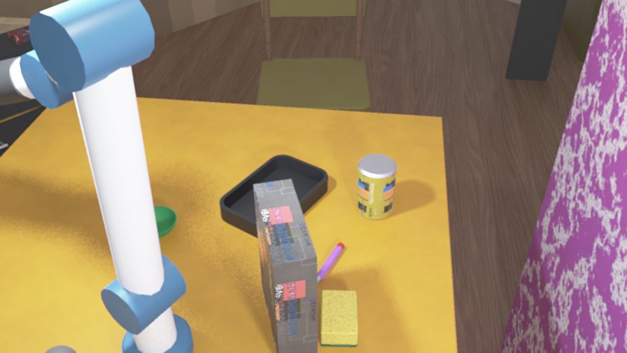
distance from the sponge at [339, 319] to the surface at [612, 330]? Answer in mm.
Roughly 520 millimeters
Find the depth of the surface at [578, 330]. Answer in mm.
Roughly 1250 millimeters
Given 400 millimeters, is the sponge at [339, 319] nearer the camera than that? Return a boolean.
False
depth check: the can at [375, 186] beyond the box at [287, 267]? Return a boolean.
True
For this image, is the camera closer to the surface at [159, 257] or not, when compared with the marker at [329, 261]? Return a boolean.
True
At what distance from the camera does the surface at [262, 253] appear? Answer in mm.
Roughly 922 millimeters
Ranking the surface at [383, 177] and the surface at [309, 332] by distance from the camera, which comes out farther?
The surface at [383, 177]
